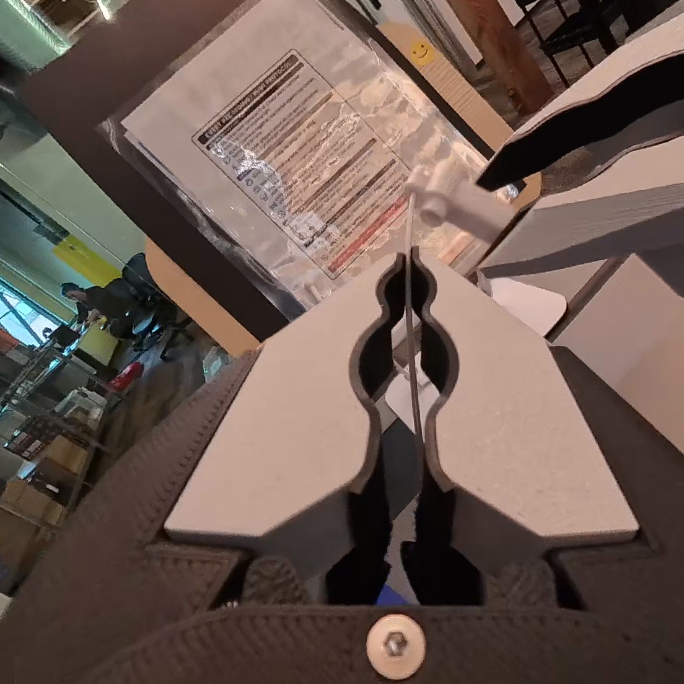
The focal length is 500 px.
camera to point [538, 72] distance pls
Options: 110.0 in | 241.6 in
110.0 in
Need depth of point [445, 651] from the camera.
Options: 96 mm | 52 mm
52 mm
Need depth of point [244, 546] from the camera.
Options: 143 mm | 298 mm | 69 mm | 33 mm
69 mm
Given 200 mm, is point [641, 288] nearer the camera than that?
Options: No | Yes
No
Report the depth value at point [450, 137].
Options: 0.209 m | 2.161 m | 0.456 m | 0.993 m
0.456 m
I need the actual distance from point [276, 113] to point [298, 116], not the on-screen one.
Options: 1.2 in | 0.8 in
0.8 in
